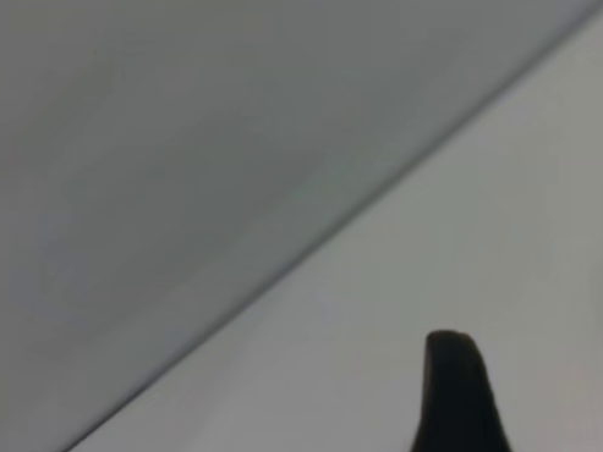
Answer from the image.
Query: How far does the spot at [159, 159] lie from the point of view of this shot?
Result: 50.1 cm
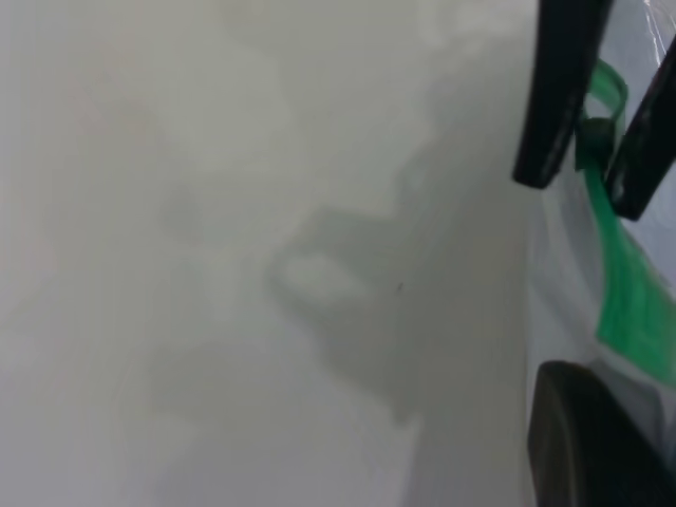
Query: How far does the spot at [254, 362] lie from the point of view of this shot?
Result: 28.7 cm
